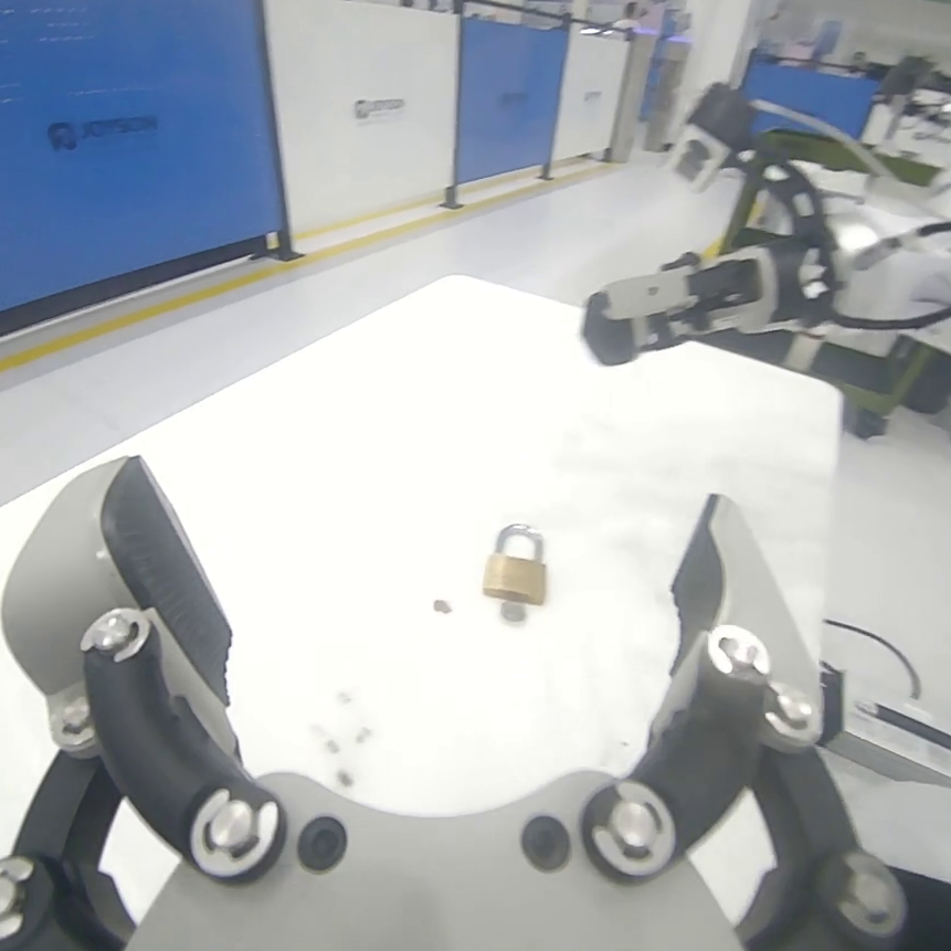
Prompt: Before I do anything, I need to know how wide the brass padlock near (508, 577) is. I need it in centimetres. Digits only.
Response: 4.3

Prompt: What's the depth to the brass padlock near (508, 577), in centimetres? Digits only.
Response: 38.6

